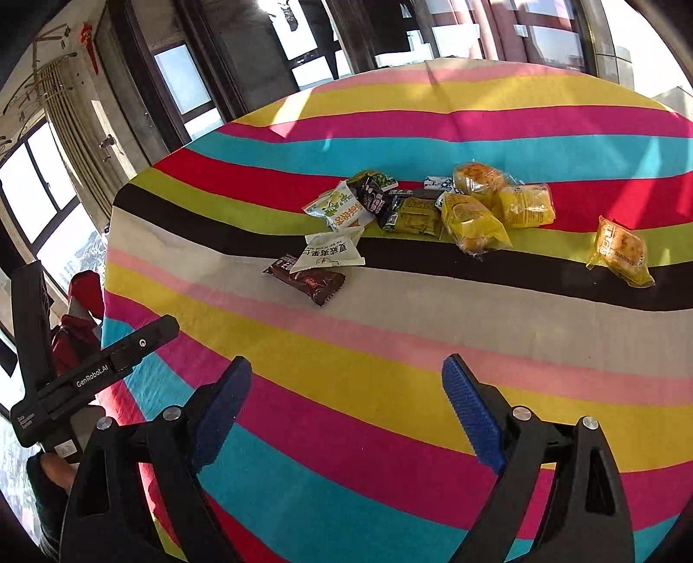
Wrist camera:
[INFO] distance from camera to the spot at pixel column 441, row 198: 0.244 m.
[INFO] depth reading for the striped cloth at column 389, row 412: 0.149 m.
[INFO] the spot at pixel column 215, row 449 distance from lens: 0.070 m.
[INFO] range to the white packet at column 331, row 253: 0.243 m.
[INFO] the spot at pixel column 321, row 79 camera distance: 2.011 m.
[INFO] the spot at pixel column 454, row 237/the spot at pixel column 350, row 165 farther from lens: The spot at pixel column 350, row 165.
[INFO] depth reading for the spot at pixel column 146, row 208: 0.313 m.
